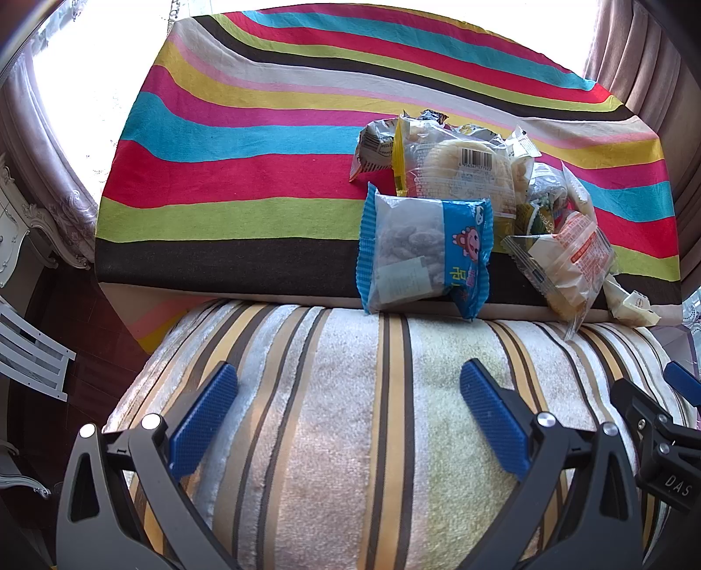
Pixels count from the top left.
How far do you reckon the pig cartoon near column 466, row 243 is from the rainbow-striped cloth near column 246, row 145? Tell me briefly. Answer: About 250 mm apart.
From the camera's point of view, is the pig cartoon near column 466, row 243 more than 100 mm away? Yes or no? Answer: yes
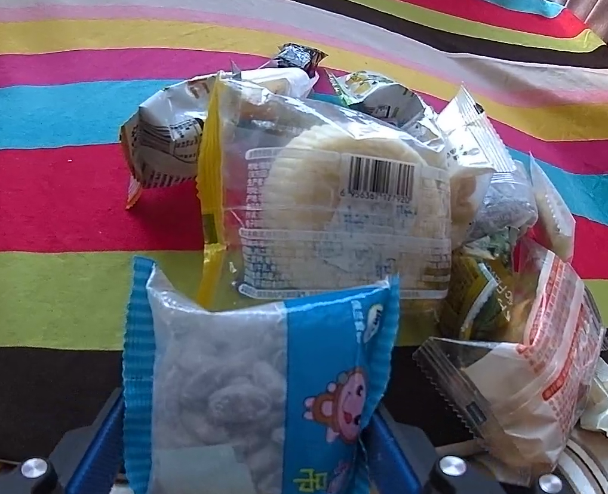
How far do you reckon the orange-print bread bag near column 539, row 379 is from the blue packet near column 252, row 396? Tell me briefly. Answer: About 100 mm apart.
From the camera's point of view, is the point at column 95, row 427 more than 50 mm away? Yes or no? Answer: yes
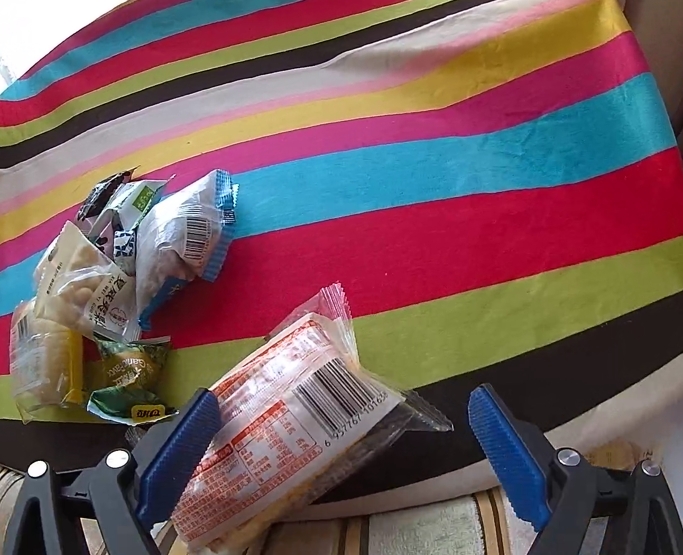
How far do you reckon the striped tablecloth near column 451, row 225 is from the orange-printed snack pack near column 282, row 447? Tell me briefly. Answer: About 158 mm apart.
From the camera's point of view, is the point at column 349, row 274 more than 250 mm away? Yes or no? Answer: no
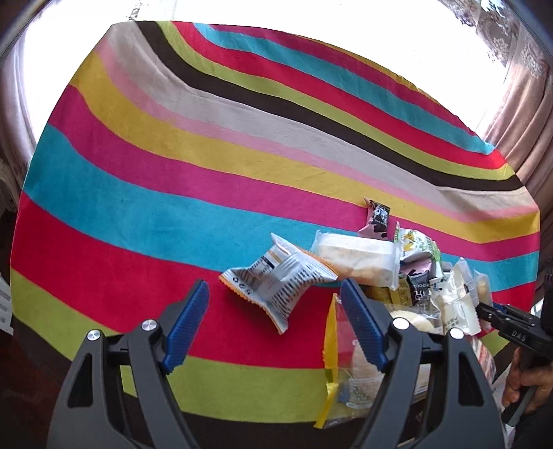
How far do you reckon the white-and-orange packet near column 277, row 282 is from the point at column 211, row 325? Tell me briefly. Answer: About 57 mm apart.
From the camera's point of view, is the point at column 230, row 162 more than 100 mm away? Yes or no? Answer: yes
